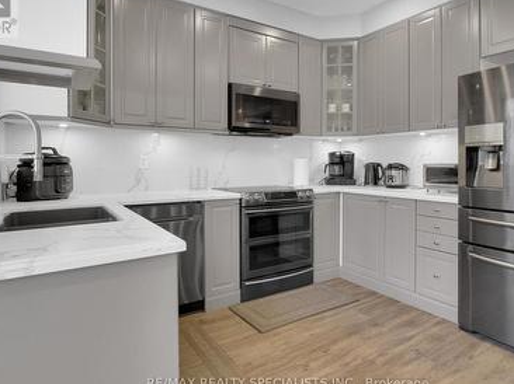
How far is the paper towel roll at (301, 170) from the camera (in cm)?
363.5
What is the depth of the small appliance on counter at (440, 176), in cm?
284.2
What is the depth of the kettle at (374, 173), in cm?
365.0
